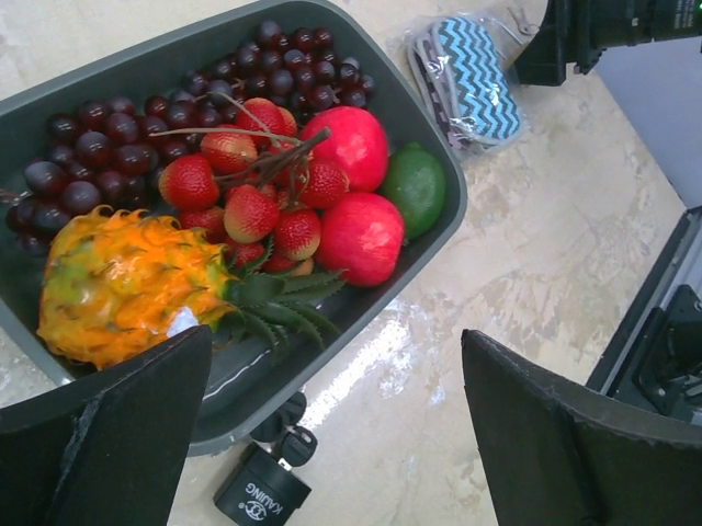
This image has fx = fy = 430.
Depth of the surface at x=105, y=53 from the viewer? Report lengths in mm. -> It's 347 mm away.
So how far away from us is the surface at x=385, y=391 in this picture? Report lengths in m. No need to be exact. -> Roughly 0.39 m.
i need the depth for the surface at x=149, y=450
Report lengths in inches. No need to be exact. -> 4 in or so.
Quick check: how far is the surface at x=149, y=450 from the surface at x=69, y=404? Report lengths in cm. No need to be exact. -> Estimated: 3 cm.
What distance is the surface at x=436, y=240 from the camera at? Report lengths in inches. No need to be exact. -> Looks like 15 in.
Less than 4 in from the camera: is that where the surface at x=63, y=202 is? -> no
